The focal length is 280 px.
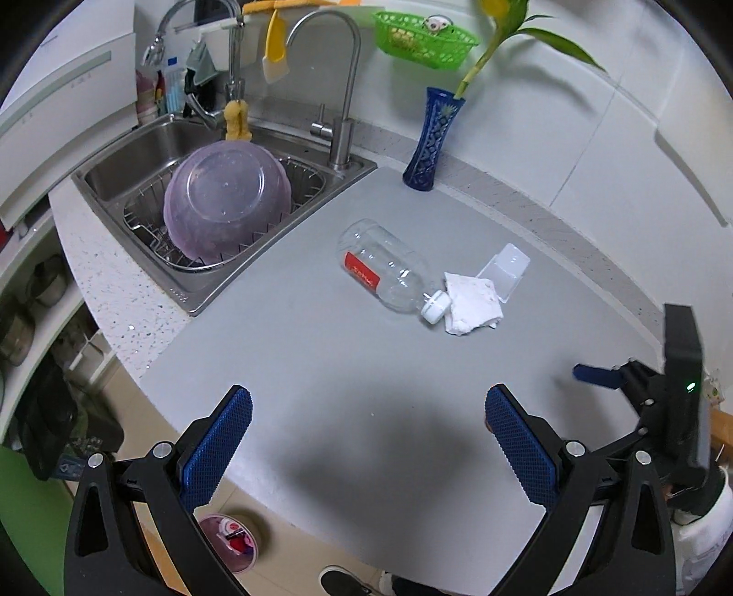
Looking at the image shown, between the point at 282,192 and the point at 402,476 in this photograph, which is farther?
the point at 282,192

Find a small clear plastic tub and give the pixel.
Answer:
[503, 271]

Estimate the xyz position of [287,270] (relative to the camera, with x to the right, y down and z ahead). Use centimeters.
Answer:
(-9.1, -4.4, 30.0)

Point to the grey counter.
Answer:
(320, 349)

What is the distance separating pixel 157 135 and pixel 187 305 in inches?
29.29

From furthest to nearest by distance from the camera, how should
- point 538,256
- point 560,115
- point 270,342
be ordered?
point 538,256 > point 560,115 > point 270,342

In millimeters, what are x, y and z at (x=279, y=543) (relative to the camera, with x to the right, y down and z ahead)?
(-313, 804, 689)

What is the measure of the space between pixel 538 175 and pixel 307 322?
43.3 cm

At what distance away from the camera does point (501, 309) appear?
32.9 cm

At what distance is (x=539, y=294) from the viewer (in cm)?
36.0

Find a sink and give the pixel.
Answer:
(137,170)

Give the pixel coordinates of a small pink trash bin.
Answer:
[229, 543]

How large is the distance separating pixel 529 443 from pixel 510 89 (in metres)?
0.475

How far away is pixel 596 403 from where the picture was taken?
0.275 m

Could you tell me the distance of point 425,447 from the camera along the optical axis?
22.4cm

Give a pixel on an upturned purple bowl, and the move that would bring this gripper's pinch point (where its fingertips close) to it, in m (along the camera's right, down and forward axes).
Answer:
(227, 202), offset (-0.183, -0.174, 0.180)

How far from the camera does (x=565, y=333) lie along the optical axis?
33.0 cm

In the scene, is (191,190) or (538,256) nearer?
(191,190)

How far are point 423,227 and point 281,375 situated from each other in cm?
27.9

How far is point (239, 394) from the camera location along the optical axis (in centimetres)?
9.8

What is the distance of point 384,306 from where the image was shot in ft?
0.978

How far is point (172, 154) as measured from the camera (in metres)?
0.614

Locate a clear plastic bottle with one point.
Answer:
(384, 271)
